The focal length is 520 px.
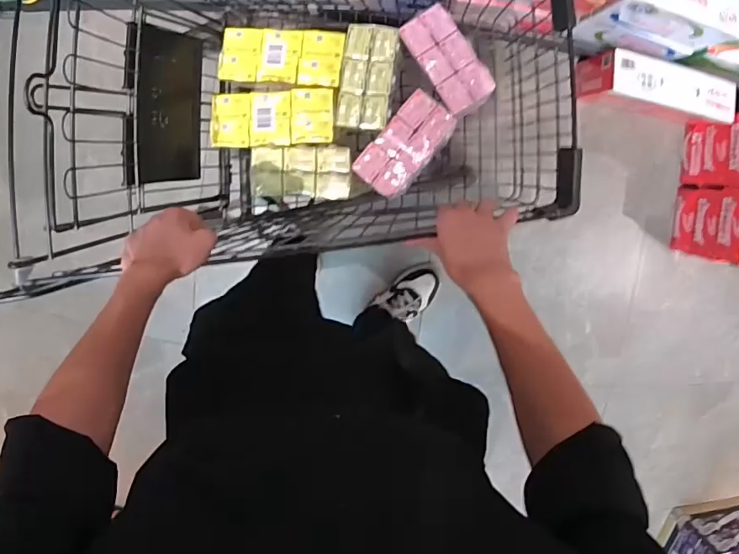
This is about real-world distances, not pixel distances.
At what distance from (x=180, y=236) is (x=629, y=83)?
3.099ft

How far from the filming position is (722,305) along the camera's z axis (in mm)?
1307

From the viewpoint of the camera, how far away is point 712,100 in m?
0.944

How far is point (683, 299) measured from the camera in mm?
1292

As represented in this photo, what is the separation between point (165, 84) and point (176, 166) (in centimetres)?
11.9

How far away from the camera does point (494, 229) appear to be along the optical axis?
533 mm

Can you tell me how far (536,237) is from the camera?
126.6 cm

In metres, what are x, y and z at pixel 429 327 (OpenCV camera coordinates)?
(0.145, 0.124, 1.252)

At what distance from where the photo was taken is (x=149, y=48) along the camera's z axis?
0.613m

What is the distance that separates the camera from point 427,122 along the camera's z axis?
2.314ft

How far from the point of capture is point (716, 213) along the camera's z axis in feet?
3.446

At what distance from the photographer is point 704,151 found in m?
1.095

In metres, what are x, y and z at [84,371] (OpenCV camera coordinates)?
(-0.217, 0.079, 0.350)

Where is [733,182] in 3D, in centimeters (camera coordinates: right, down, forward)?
(85.4, -19.1, 97.9)

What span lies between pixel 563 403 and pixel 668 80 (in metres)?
0.916

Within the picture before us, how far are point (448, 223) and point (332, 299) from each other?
2.285 feet
